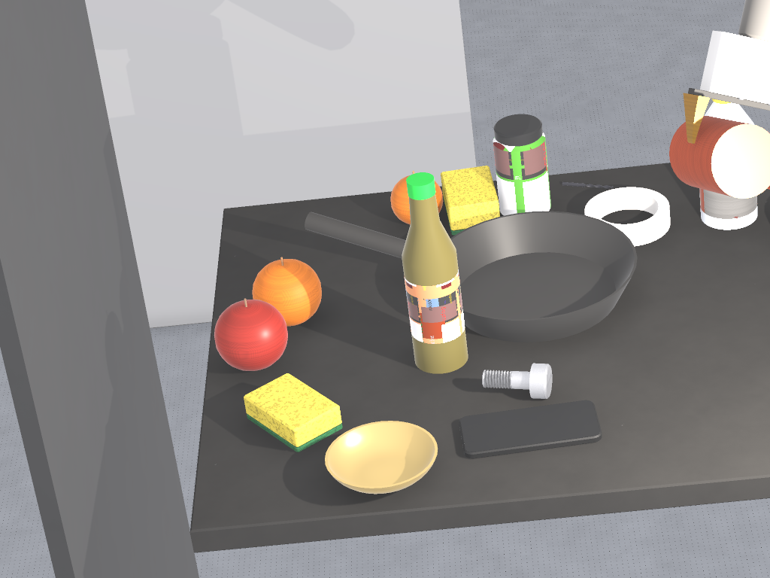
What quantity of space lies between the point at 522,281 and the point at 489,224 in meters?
0.089

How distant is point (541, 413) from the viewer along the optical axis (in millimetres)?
2433

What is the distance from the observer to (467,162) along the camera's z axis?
4190mm

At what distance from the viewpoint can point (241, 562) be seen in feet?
12.237

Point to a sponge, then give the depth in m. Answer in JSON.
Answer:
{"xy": [292, 412], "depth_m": 2.447}

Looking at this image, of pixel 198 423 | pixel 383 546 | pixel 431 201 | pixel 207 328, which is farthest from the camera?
pixel 207 328

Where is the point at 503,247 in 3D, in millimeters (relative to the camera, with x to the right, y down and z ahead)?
(141, -50, 2721)

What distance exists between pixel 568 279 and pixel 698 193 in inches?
9.75

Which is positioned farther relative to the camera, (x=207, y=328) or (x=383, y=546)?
(x=207, y=328)

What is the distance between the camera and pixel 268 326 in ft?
8.333

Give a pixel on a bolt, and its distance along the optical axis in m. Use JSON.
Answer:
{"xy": [522, 380], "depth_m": 2.461}

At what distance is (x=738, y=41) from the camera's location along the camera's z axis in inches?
88.25

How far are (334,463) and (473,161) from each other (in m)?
1.866

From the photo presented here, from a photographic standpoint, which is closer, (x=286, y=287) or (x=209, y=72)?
(x=286, y=287)

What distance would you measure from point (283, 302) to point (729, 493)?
1.904 feet

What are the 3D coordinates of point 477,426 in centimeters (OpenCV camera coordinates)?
(9.9, 14.6, 242.6)

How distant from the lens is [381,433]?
2418mm

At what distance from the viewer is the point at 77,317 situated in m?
2.517

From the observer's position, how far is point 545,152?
2763 millimetres
